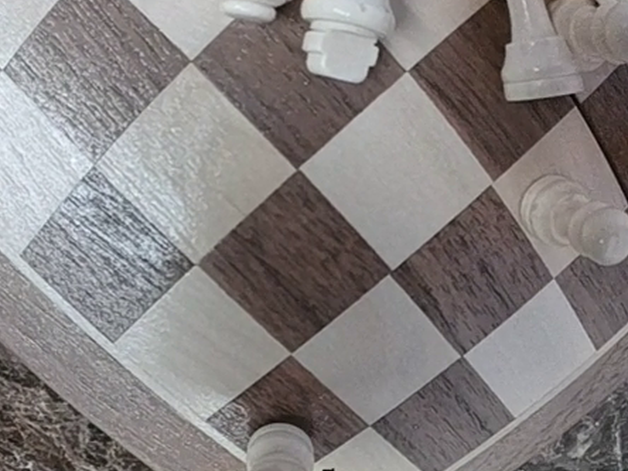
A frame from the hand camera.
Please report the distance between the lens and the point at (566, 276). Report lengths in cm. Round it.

Its depth is about 11 cm.

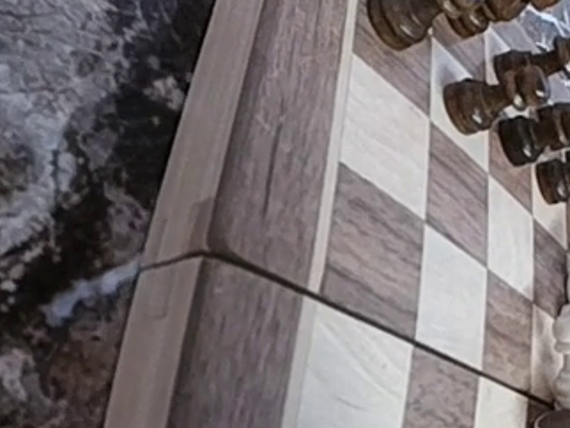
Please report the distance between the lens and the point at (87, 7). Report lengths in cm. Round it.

Its depth is about 12 cm.

